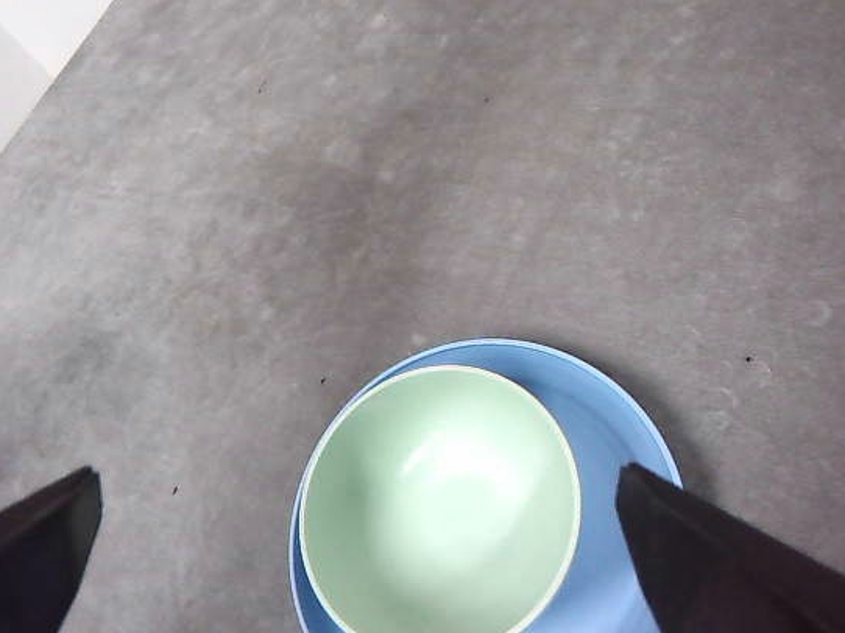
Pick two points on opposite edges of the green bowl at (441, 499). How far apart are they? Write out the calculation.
Real span ≈ 13.3 cm
Opposite edges: (301, 513), (579, 513)
Span in pixels = 579 - 301 = 278 px
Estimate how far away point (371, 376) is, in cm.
44.1
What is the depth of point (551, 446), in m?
0.331
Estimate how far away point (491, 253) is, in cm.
44.8
